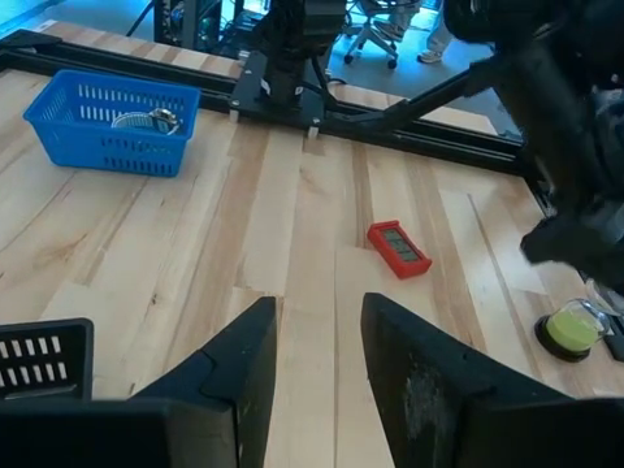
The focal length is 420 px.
Find the distance between the spot at <173, 376> and the camera. [inches] Return JSON.
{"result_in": 2.5}

distance camera the spot at <450, 128>
[inches] Return JSON.
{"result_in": 24.9}

how far away is the spot at <25, 276> from the camera in this shot
[inches] Return JSON.
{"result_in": 12.3}

Is it the spot at <121, 217> or the spot at <599, 87> that's closer to the camera? Return JSON.
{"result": "spot at <599, 87>"}

camera to the spot at <220, 232> distance pls
[inches] Return JSON.
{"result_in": 15.6}

At what distance from the camera does the spot at <239, 261> appear? [inches] Return JSON.
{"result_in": 14.8}

